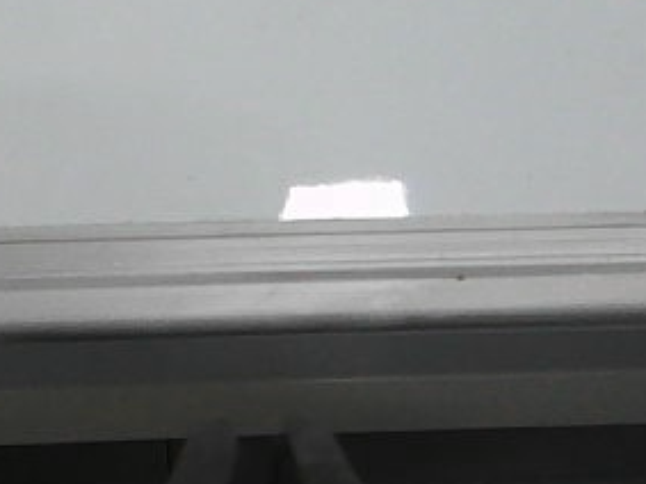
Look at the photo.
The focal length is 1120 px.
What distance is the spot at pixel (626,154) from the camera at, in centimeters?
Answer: I'd say 20.9cm.
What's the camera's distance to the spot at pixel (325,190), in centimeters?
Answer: The spot at pixel (325,190) sits about 20.3cm away.
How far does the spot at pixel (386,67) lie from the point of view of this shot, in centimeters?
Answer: The spot at pixel (386,67) sits about 20.3cm away.
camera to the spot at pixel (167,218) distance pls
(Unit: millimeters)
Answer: About 200mm from the camera.
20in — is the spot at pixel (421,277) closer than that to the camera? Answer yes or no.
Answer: yes
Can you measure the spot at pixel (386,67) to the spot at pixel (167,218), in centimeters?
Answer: Approximately 4.8cm.
